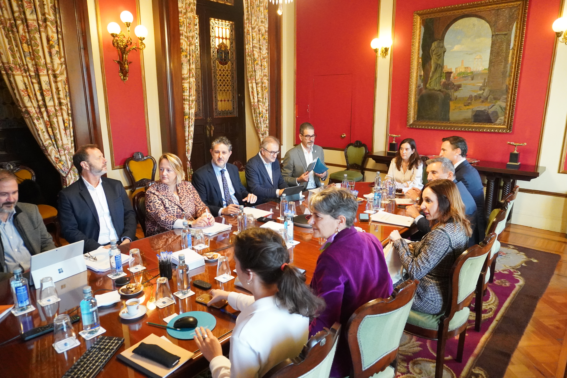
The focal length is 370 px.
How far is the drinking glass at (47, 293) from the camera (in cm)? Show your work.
Edges: (48, 276), (48, 305)
Actual size ≈ 13.3 cm
Size in pixels = 305 − 276 = 29 px
Distance = focal length × actual size / size in pixels = 370 × 13.3 / 29 = 169.7 cm
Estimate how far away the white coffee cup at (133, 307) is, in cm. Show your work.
Edges: (132, 298), (132, 315)
Actual size ≈ 7.4 cm
Size in pixels = 315 − 298 = 17 px
Distance = focal length × actual size / size in pixels = 370 × 7.4 / 17 = 161.1 cm
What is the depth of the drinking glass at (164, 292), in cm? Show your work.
Edges: (162, 276), (162, 308)
Actual size ≈ 14.6 cm
Size in pixels = 308 − 276 = 32 px
Distance = focal length × actual size / size in pixels = 370 × 14.6 / 32 = 168.8 cm
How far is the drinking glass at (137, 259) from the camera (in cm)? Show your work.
Edges: (136, 248), (136, 273)
Actual size ≈ 13.9 cm
Size in pixels = 273 − 248 = 25 px
Distance = focal length × actual size / size in pixels = 370 × 13.9 / 25 = 205.7 cm
